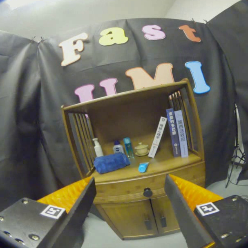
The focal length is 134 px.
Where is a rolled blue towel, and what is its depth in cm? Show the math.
Position in the image: (110, 162)
Endpoints: (94, 166), (128, 159)
Span in the image = √((128 − 94)² + (166 − 159)²) = 35 px
True span ≈ 17.3 cm
Distance from the camera = focal length × true span ÷ span in the image = 134 × 17.3 ÷ 35 = 66.2 cm
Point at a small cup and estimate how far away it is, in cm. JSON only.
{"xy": [141, 149], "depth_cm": 76.9}
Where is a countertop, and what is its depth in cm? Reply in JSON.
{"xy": [158, 164], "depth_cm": 60.0}
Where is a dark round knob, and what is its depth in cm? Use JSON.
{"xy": [147, 192], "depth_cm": 50.1}
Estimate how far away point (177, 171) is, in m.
0.511
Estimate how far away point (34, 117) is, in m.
0.732
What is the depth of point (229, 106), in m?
0.901
